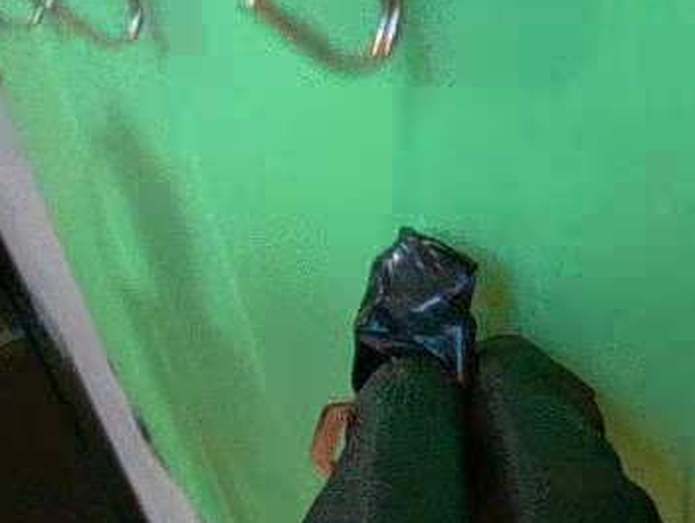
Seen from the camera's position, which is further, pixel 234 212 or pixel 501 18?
pixel 234 212

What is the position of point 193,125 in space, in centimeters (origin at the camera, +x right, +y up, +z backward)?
(-3.4, 2.9, -17.7)

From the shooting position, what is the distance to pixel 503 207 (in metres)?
0.093

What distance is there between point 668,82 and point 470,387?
4.5 centimetres

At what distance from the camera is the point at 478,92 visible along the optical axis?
0.089m

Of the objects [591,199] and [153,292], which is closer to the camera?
[591,199]

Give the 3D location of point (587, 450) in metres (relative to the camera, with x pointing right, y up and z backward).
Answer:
(0.024, -0.019, -0.076)

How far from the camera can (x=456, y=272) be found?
0.104m

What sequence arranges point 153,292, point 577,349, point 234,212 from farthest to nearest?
point 153,292, point 234,212, point 577,349

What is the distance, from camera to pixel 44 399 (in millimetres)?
806

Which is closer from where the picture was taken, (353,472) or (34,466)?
(353,472)

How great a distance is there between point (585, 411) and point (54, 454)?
32.43 inches

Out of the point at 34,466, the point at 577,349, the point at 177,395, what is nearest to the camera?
the point at 577,349

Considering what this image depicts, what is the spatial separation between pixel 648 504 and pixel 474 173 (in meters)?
0.043

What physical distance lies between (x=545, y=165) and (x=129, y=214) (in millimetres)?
207

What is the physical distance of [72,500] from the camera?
83.4 centimetres

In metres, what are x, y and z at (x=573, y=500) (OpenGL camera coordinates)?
(0.020, -0.021, -0.068)

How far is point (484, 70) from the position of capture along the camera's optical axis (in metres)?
0.087

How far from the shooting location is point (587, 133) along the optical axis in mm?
78

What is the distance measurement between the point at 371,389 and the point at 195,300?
0.153 meters

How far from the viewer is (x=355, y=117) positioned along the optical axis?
11.3 centimetres

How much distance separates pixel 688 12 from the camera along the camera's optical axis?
0.064m

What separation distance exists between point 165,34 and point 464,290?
0.098 meters
